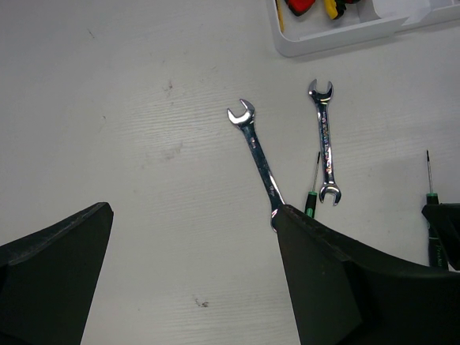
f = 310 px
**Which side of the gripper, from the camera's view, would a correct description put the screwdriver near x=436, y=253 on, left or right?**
right

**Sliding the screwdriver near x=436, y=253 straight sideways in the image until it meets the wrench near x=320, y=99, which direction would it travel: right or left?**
left

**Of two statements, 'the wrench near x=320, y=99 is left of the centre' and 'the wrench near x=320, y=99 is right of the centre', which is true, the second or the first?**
the second

